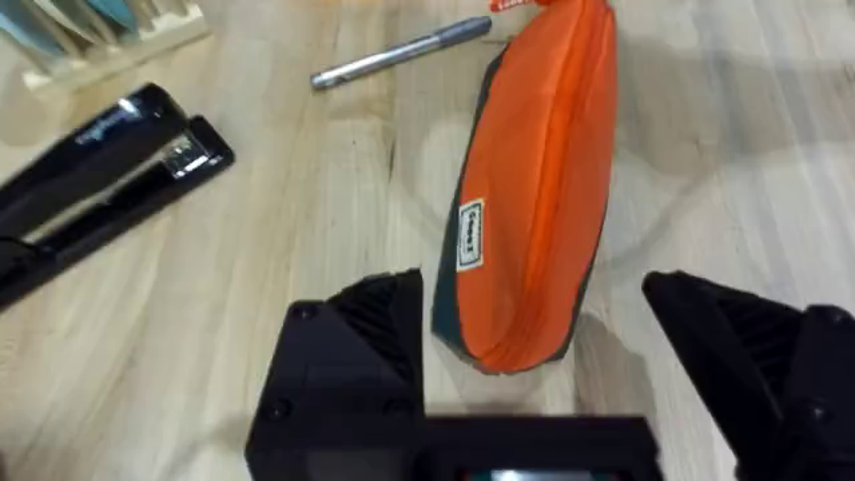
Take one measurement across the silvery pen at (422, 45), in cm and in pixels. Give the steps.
Real size ≈ 14.2 cm
Endpoints: (311, 84), (491, 21)
Apparent size = √((491 - 311)² + (84 - 21)²) = 191 px
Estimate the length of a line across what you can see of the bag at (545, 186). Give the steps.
Real size ≈ 8.2 cm
Endpoints: (464, 165), (607, 202)
Apparent size = √((607 - 464)² + (202 - 165)²) = 148 px
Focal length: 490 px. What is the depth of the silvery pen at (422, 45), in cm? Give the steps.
Distance from the camera = focal length × real size / apparent size = 490 × 14.2 / 191 = 36.4 cm
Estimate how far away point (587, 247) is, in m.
0.259
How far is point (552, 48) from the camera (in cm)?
25.2
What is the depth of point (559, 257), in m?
0.225
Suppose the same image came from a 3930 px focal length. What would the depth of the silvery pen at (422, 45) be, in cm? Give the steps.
Distance from the camera = focal length × real size / apparent size = 3930 × 14.2 / 191 = 292.2 cm
